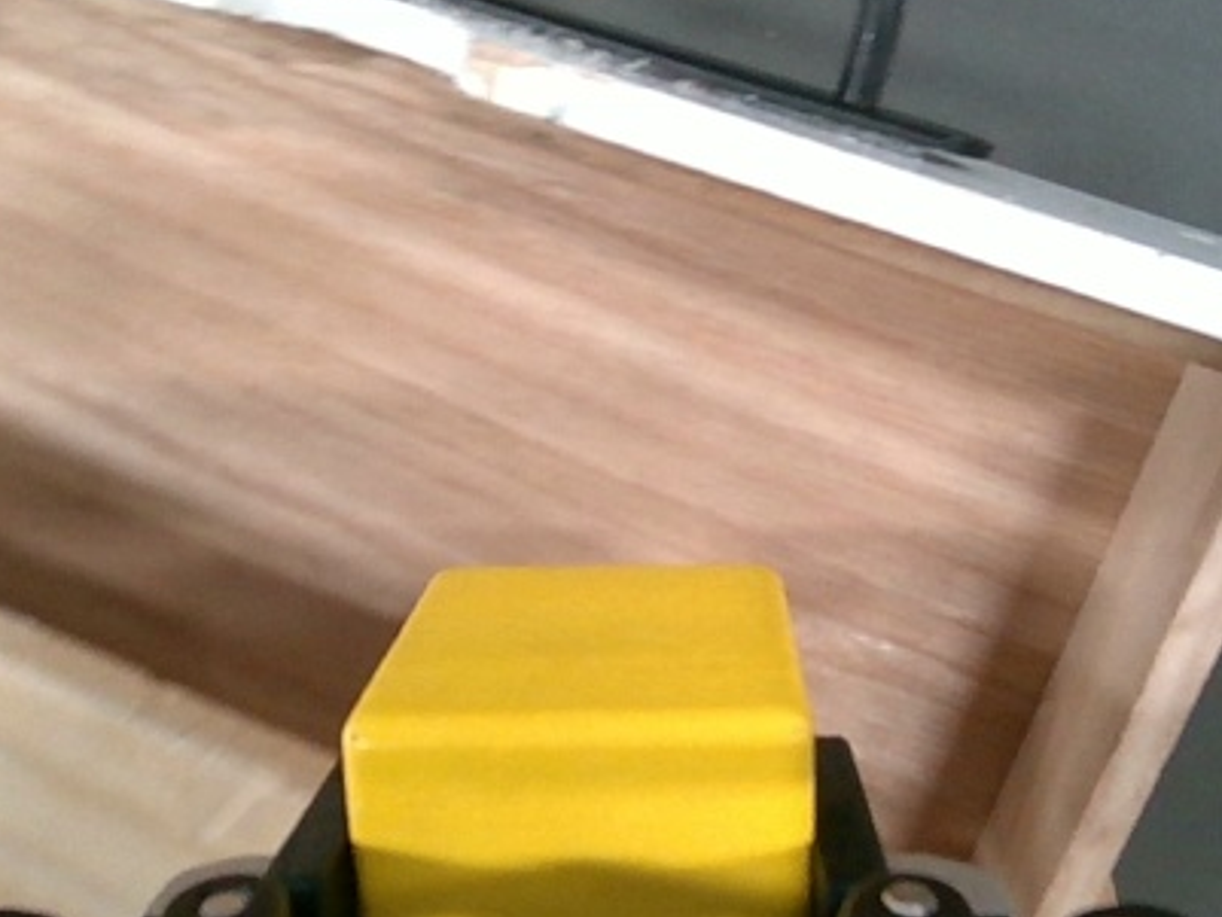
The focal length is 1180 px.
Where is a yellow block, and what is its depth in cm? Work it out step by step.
Position in the image: (577, 744)
Edges: (351, 840), (809, 840)
Size in the image = 809 − 351 = 458 px
Actual size ≈ 4.8 cm
Distance = focal length × actual size / size in the image = 1180 × 4.8 / 458 = 12.4 cm
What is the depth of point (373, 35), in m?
0.187
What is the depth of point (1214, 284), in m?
0.157
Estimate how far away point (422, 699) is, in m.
0.125
